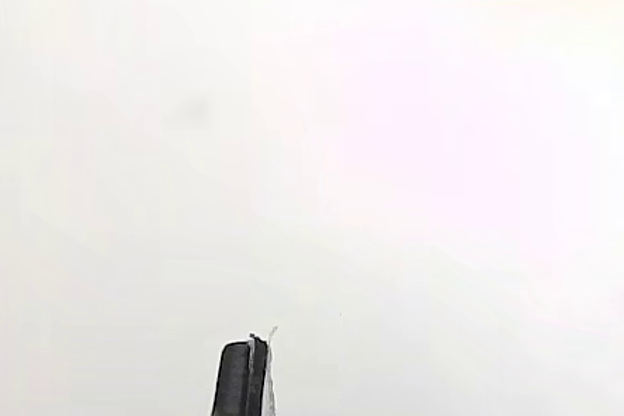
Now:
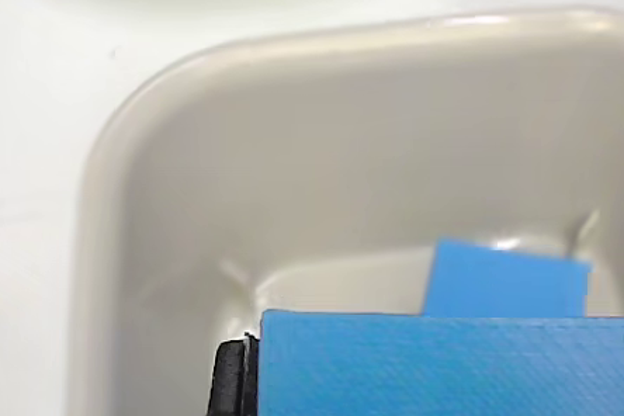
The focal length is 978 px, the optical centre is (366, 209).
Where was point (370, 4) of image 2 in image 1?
out of view
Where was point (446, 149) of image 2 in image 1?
out of view
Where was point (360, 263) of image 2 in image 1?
out of view
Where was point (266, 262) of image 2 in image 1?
out of view
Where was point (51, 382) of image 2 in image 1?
out of view
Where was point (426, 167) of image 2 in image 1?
out of view
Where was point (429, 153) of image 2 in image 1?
out of view
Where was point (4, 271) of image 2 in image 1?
out of view
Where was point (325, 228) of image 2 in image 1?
out of view
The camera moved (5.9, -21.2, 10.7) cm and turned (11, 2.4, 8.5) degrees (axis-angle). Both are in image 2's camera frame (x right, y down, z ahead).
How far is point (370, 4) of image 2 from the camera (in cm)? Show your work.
Same point in image 1: out of view, so can't triangulate
Estimated depth: about 41.0 cm
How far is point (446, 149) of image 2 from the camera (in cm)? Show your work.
Same point in image 1: out of view, so can't triangulate
Estimated depth: about 29.8 cm
